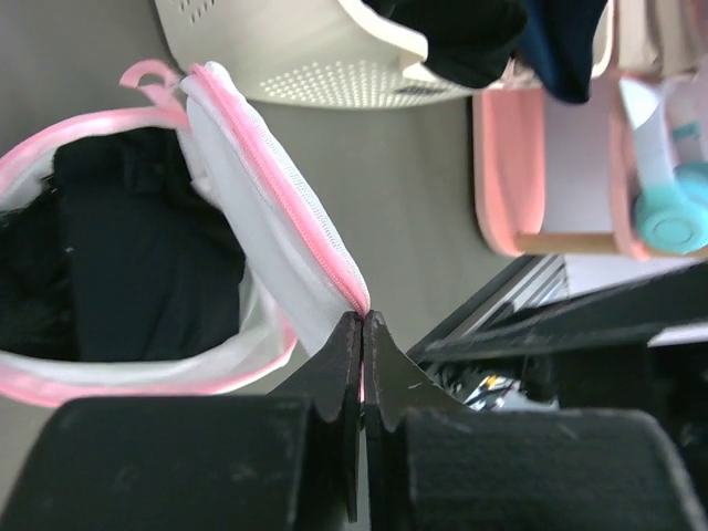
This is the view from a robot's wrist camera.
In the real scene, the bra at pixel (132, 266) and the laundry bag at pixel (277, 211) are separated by 118 millimeters, point to point.
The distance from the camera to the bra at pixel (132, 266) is 221 millimeters.
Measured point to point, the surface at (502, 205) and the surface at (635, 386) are 467 millimeters apart.
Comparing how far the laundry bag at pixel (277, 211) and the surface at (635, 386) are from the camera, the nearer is the laundry bag at pixel (277, 211).
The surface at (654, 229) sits 446 millimeters from the camera.
